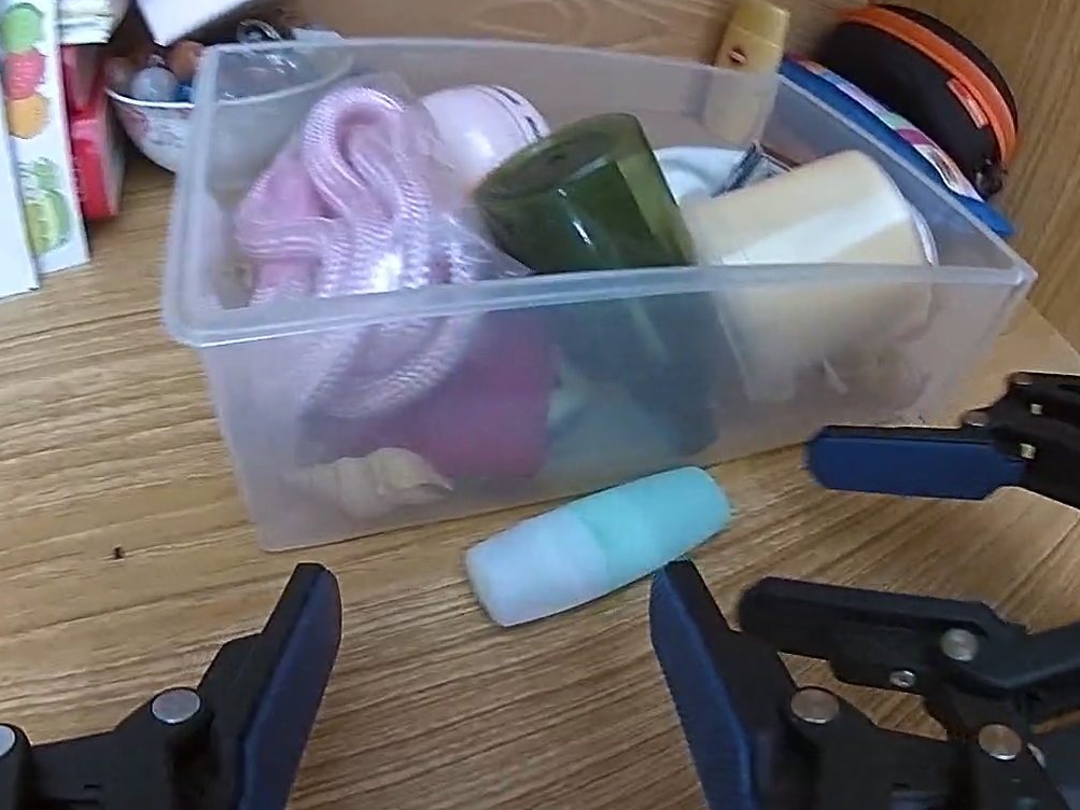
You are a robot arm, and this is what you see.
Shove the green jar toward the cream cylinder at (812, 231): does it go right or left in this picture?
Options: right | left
right
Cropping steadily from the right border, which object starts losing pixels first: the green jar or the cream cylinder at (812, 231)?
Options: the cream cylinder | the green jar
the cream cylinder
